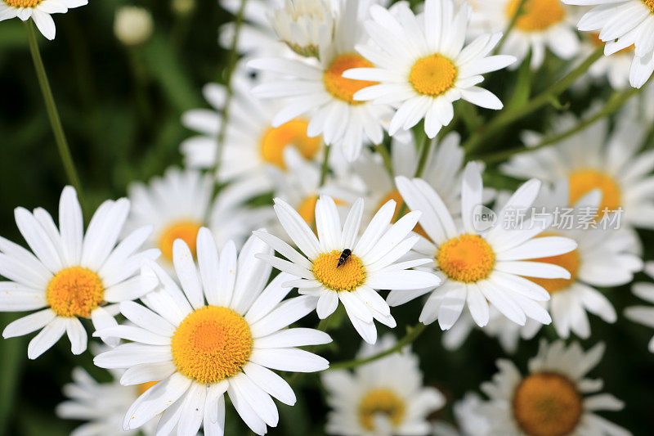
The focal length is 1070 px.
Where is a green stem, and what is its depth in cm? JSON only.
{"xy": [52, 110], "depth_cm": 32.7}
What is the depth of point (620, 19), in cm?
30.9
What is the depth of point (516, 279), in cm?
31.7
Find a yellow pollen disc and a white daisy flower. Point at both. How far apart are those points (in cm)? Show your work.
Yellow pollen disc: pixel (211, 344), depth: about 29.6 cm
White daisy flower: pixel (213, 342), depth: about 29.7 cm
Difference in the image plane: about 0.1 cm
Depth difference = 29.7 - 29.6 = 0.1 cm
Straight-line distance = sqrt(difference in the image plane^2 + depth difference^2) = sqrt(0.1^2 + 0.1^2) = 0.1 cm
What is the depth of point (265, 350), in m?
0.30
